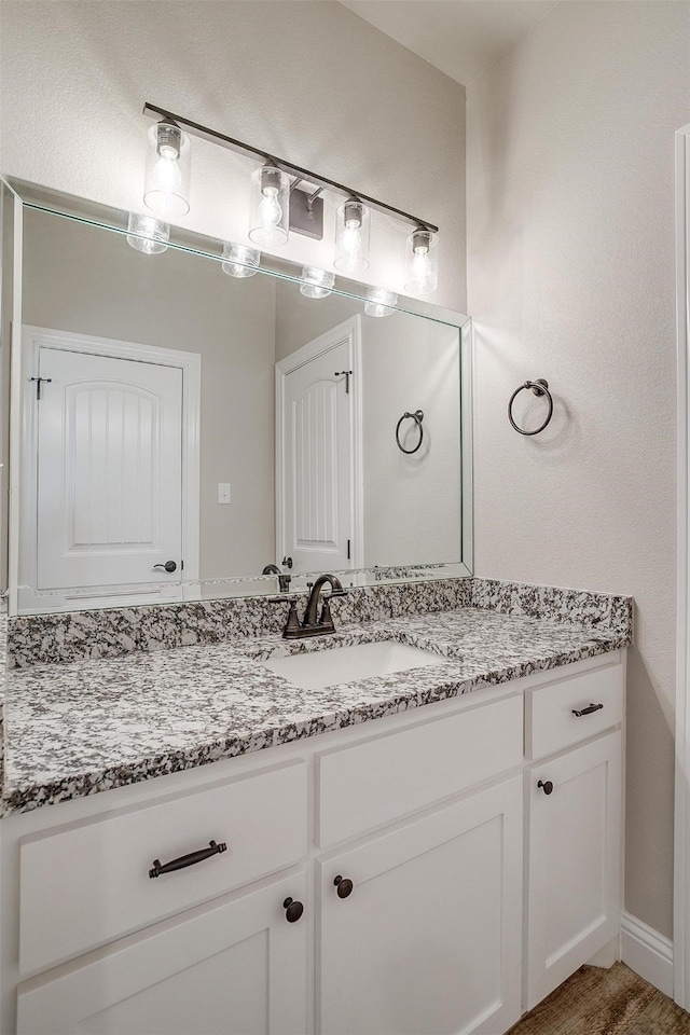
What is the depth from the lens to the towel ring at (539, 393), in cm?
171.7
